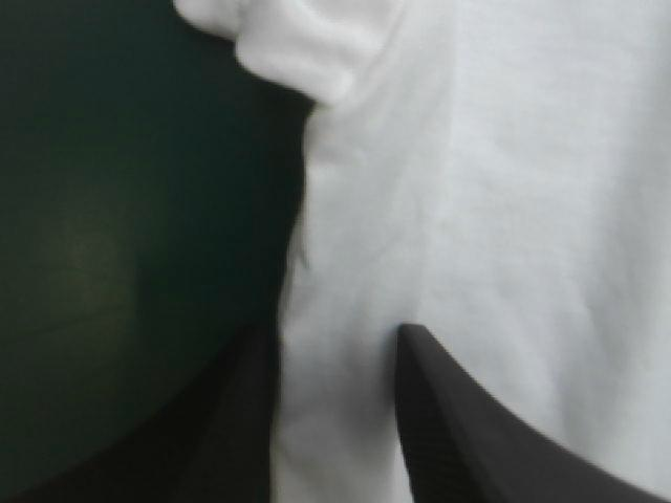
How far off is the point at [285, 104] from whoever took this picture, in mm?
About 123 mm
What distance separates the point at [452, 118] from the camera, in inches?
About 4.9 in
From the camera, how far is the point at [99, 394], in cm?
About 13.7 cm
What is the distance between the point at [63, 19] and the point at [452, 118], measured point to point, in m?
About 0.092 m
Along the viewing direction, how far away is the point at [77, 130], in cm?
About 12.2 cm
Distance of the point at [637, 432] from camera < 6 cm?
Nope
